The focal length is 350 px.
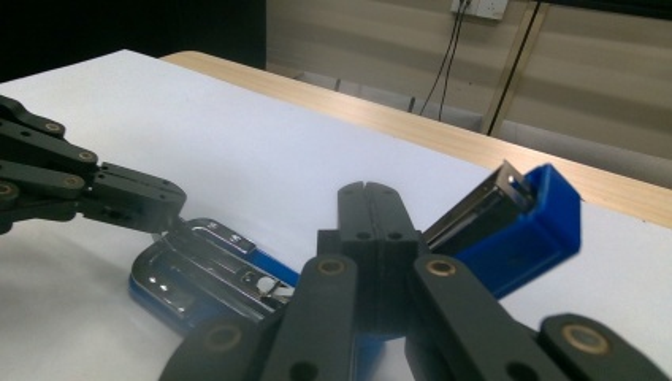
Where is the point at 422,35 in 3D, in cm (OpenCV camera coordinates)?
(31.7, -56.2, 125.3)

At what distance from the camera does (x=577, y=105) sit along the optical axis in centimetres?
118.6

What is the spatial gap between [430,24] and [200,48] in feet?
2.577

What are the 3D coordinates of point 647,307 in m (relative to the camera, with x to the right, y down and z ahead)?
(0.176, 0.066, 0.193)

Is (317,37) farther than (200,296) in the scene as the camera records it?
Yes

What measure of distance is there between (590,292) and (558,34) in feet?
3.966

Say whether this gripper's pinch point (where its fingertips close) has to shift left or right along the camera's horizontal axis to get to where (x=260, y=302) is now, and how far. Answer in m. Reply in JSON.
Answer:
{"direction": "left", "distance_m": 0.042}

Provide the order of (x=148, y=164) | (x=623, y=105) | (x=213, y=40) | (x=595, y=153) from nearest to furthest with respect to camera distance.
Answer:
1. (x=148, y=164)
2. (x=213, y=40)
3. (x=623, y=105)
4. (x=595, y=153)

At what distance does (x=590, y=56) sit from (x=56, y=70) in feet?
4.508

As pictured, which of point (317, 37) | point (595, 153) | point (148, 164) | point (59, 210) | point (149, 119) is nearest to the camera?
point (59, 210)

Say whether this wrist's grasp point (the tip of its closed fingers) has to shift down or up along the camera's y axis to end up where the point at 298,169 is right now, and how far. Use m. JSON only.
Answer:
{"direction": "up", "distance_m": 0.023}

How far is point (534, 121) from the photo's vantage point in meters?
1.272

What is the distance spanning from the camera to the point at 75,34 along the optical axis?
28.21 inches

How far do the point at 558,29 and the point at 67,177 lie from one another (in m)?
1.361

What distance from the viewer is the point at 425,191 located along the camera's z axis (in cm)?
26.2

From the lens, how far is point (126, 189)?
0.508ft

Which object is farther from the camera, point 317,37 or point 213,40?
point 317,37

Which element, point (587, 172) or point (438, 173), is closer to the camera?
point (438, 173)

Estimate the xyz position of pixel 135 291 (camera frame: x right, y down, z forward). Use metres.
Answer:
(-0.101, 0.051, 0.174)

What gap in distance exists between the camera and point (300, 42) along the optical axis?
147.7 cm

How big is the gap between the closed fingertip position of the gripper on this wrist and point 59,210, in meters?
0.127

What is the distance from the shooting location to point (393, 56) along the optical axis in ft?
4.391

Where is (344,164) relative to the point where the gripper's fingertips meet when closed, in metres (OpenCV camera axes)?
(-0.001, -0.028, 0.173)

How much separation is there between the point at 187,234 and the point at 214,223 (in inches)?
0.81

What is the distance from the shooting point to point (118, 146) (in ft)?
0.939

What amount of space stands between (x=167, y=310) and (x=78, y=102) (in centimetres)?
29.2

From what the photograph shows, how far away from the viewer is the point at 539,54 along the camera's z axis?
1.155 metres
